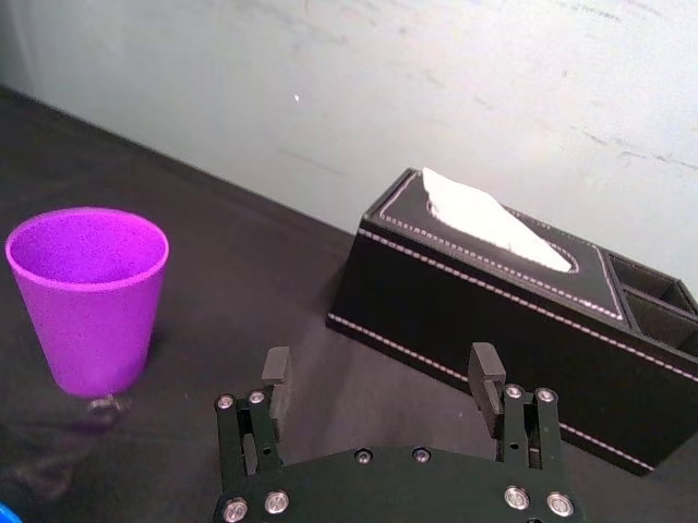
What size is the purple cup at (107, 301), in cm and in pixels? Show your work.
Physical size ≈ 9.4 cm
Opposite edges: (71, 209), (137, 377)
Size in pixels = √((137 − 71)² + (377 − 209)²) = 180 px
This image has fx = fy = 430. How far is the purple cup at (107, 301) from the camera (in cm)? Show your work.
Depth = focal length × physical size ÷ size in pixels = 430 × 9.4 ÷ 180 = 22.5 cm
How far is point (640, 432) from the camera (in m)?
0.267
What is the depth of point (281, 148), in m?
0.717
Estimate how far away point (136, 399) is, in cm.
22.8
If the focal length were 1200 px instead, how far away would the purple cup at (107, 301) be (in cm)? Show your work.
Depth = focal length × physical size ÷ size in pixels = 1200 × 9.4 ÷ 180 = 62.7 cm
